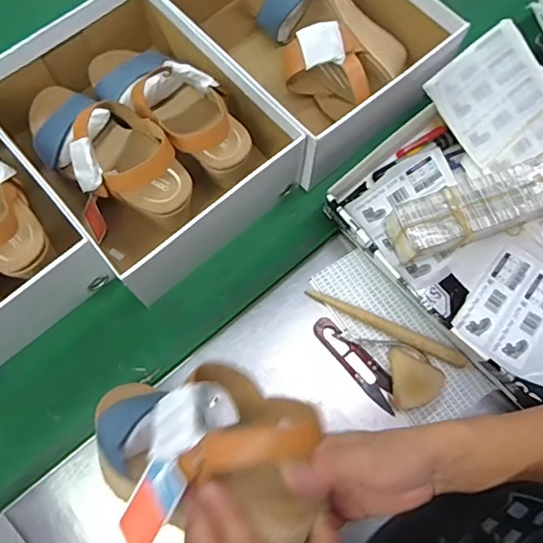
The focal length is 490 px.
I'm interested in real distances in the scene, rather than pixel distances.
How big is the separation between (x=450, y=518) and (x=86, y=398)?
368 mm

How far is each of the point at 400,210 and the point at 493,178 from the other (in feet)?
0.36

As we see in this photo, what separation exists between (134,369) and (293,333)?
17.7cm

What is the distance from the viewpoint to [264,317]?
1.757ft

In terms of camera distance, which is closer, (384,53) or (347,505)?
(347,505)

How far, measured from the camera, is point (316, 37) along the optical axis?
55.9cm

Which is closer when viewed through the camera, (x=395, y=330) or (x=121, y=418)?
(x=121, y=418)

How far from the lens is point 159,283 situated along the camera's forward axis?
21.89 inches

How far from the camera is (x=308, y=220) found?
1.930 ft

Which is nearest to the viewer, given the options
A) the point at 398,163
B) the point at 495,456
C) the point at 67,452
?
the point at 495,456

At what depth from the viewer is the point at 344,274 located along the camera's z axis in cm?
55.5

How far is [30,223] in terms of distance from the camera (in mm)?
490

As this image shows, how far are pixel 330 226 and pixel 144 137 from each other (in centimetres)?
23.1

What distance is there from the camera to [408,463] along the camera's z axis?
329mm

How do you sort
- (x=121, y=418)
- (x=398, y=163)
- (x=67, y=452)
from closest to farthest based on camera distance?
1. (x=121, y=418)
2. (x=67, y=452)
3. (x=398, y=163)

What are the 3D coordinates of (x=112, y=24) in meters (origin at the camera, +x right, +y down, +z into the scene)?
(-0.195, -0.302, 0.594)

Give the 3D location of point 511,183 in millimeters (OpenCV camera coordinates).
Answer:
(256, -94, 529)

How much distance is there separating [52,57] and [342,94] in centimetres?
35.7

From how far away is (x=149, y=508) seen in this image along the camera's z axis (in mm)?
332

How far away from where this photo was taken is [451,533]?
35.6 centimetres

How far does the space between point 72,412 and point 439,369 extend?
39.0 centimetres

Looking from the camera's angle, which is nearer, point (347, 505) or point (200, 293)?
point (347, 505)

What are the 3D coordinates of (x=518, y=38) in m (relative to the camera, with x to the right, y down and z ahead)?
(0.284, -0.268, 0.567)
